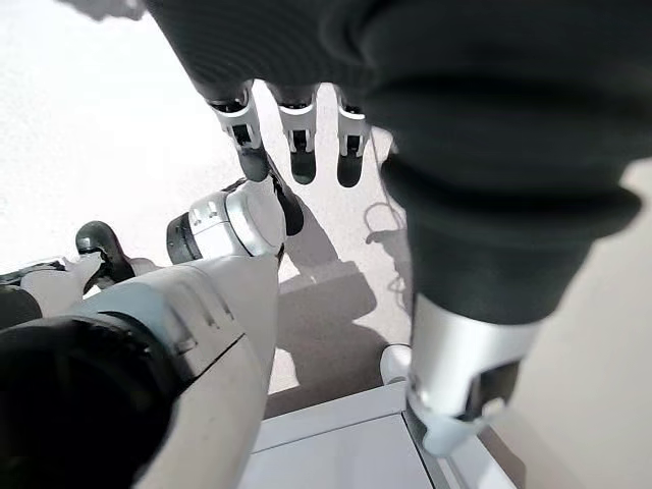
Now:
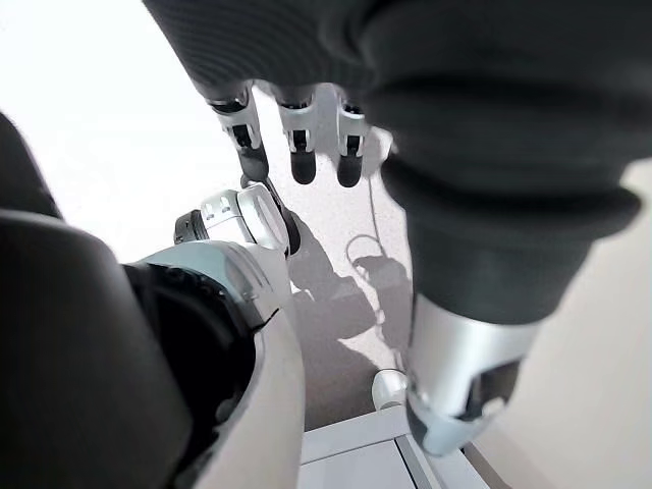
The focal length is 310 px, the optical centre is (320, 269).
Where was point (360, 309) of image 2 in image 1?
[367, 287]
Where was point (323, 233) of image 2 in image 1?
[328, 212]
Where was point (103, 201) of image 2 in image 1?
[106, 186]
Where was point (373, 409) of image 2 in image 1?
[381, 383]
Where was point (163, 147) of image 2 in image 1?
[161, 128]
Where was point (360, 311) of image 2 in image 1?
[367, 289]
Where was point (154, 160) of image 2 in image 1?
[153, 142]
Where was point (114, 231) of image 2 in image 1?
[120, 216]
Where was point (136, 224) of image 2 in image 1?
[140, 209]
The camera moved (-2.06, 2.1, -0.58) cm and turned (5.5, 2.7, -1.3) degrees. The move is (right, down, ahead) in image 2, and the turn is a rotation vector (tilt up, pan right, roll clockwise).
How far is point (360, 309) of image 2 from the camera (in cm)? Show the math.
In image 1: (367, 287)
Lens distortion: small
Without the rotation = (367, 287) rotated by (-5.5, -2.7, 1.3) degrees = (352, 318)
Shift in y = 318 - 309 = 9 px, too small to triangulate
Depth by eye ≈ 78.2 cm
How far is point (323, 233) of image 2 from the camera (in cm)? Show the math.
In image 1: (328, 212)
Lens distortion: small
Without the rotation = (328, 212) rotated by (-5.5, -2.7, 1.3) degrees = (314, 242)
Shift in x = 314 - 323 = -9 px, too small to triangulate
Depth by eye ≈ 74.5 cm
